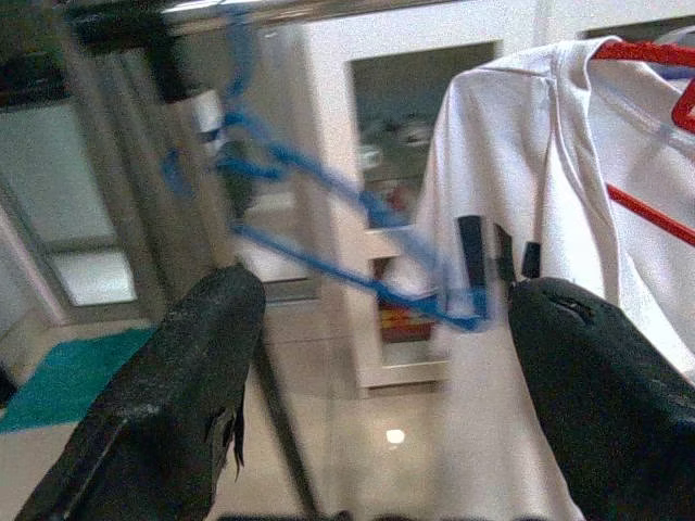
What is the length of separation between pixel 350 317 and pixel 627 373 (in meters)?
0.94

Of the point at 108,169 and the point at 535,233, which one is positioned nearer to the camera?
the point at 535,233

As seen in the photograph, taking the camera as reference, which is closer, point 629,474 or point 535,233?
point 629,474

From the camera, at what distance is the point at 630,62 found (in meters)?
0.30

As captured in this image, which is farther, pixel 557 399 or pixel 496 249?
pixel 496 249

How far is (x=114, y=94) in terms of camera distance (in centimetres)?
89.7

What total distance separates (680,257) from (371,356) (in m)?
0.79

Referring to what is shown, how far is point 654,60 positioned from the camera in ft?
0.94

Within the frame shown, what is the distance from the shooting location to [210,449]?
0.07 meters

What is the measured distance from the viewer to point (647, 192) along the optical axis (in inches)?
13.33

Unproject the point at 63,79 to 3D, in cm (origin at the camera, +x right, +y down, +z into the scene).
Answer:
(-58.1, -37.6, 87.6)

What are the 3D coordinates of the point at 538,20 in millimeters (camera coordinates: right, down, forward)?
(284, -375, 660)

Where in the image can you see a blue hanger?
[327, 218]

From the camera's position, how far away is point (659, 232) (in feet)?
1.15

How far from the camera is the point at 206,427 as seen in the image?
0.07 metres

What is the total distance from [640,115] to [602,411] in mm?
320

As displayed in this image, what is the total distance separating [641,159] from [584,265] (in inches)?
3.67

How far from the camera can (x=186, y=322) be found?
0.241 ft
